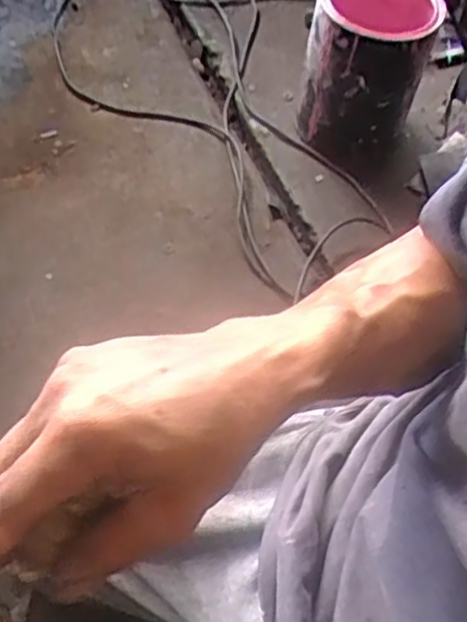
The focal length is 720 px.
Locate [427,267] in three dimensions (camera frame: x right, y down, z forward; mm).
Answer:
(106, -23, 394)

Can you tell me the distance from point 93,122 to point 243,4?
0.359 metres

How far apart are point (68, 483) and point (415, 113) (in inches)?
37.23

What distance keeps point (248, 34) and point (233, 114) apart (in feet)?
0.621

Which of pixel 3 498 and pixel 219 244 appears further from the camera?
pixel 219 244

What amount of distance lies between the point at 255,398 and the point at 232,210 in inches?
28.74

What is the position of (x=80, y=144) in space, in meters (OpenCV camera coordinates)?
(-0.215, -0.234, 1.026)

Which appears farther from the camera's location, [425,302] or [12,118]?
[12,118]

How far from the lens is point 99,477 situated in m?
0.247

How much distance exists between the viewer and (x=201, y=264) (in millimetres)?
925

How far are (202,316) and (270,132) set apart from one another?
1.085 ft

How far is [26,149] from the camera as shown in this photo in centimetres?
102.6

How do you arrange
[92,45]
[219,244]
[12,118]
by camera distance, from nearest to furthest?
1. [219,244]
2. [12,118]
3. [92,45]

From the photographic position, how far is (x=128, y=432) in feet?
0.807

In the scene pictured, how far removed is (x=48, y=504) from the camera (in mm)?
248

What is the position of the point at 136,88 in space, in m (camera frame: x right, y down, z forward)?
(-0.148, -0.337, 1.116)

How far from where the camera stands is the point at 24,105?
107.6 cm

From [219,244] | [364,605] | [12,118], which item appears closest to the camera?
[364,605]

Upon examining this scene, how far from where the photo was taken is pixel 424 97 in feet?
3.552

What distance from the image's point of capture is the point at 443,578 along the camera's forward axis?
0.356 meters

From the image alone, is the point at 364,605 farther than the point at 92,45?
No

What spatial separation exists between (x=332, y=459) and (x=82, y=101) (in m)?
0.779

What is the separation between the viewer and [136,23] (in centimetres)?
119.9
